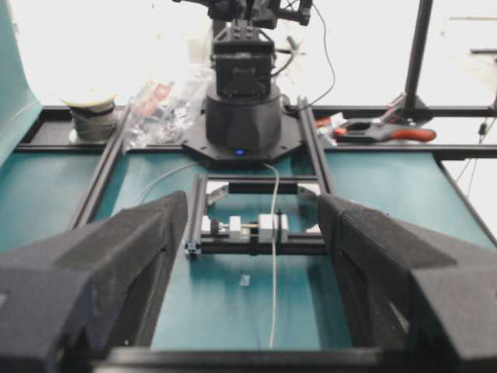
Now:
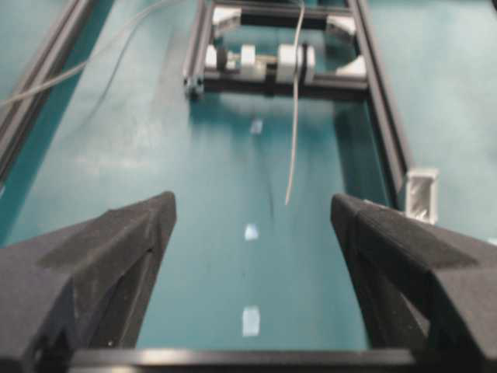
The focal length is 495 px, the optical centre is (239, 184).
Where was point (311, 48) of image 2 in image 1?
[284, 215]
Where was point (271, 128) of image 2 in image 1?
[256, 281]
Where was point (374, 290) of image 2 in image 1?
on the gripper
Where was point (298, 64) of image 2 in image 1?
[274, 229]
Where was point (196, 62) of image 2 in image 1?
[194, 229]
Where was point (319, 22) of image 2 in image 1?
[292, 186]
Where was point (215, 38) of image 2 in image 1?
[209, 205]
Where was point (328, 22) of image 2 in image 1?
[299, 188]
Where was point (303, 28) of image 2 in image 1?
[279, 194]
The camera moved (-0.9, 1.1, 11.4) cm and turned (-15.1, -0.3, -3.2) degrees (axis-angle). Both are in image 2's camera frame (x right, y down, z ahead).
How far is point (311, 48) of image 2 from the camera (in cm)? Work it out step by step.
Match in image 1: (284, 215)
Lens distortion: small
Corrected for the turn = (284, 215) rotated by (15.1, 0.3, 3.2) degrees = (289, 86)
Parallax in y = 86 - 48 = 38 px
Pixels from centre = 86 - 184 = -98 px
Depth = (focal length × move down - pixels from centre × move ahead) / parallax = (495 × 1.1 - (-98) × 11.4) / 38 = (544.5 - (-1117.2)) / 38 = 1661.7 / 38 = 43.7 cm
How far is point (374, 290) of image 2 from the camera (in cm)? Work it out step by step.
Match in image 1: it moves with the camera, so can't triangulate
Estimated depth ≈ 13.3 cm
